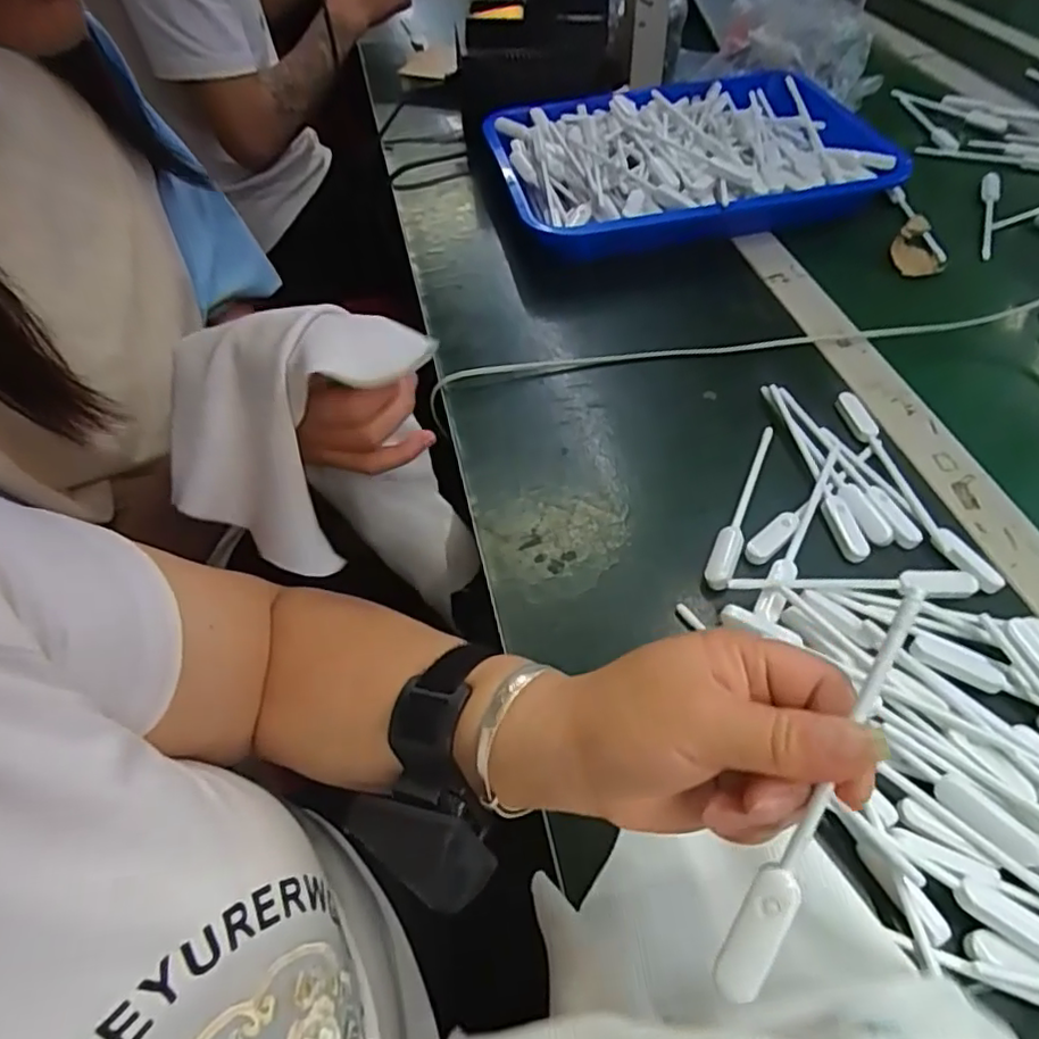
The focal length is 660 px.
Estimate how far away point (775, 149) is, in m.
0.633
